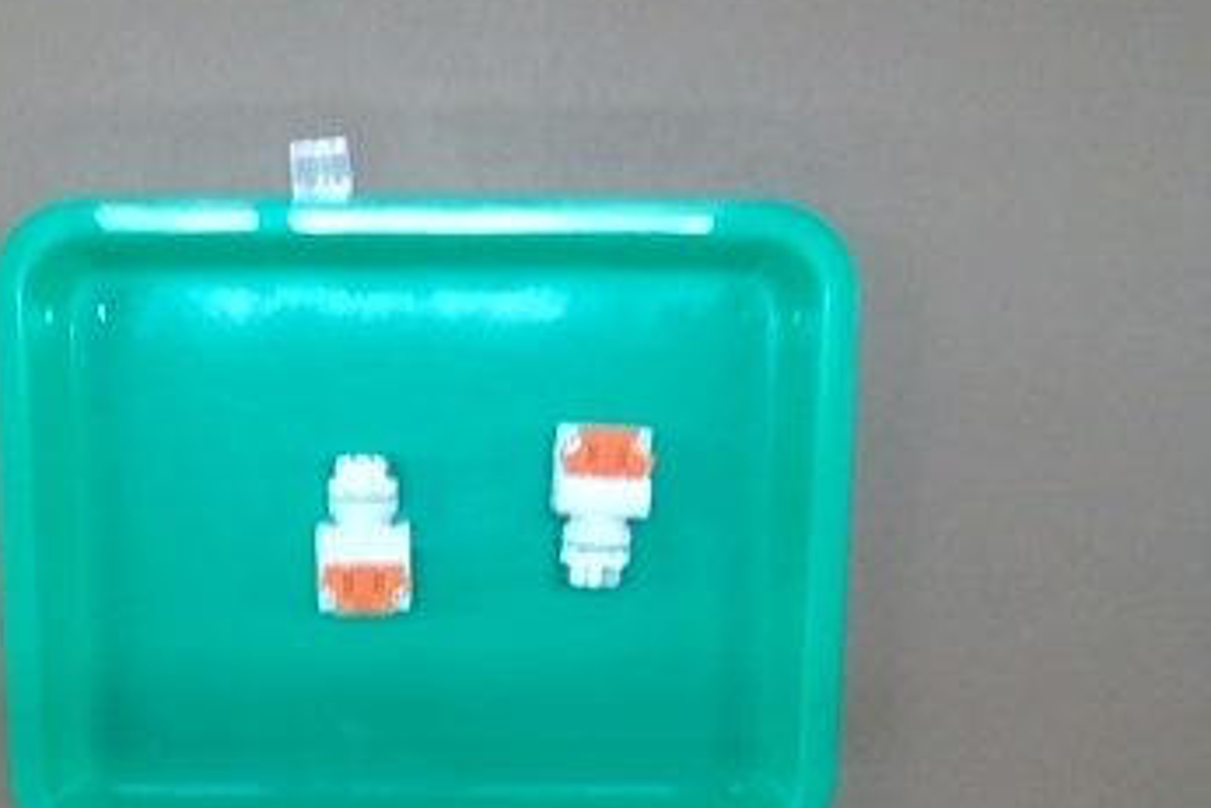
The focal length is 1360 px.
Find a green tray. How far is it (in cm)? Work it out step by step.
Pixel: (194, 348)
Endpoints: (1, 535), (845, 535)
Apparent span = 845 - 1 = 844 px
Actual span ≈ 32.9 cm
Depth = focal length · actual span / apparent span = 1360 · 32.9 / 844 = 53.0 cm
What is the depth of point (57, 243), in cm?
51.0
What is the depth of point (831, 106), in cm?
53.2
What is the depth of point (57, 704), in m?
0.55
